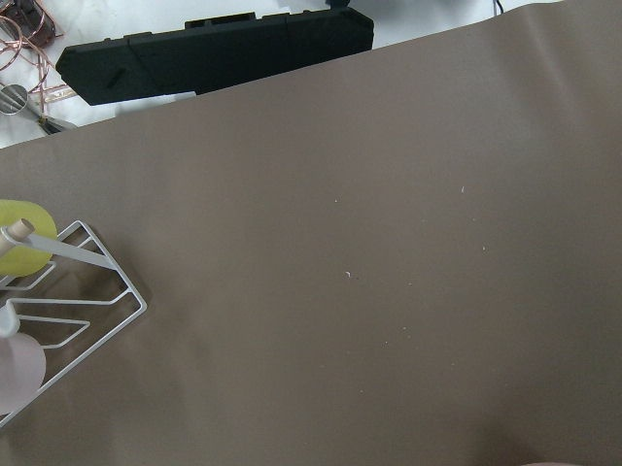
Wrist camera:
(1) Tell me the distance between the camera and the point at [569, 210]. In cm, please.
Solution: 51.3cm.
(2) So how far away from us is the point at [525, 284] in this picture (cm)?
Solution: 49.8cm.
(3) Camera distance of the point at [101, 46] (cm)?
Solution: 52.2cm.
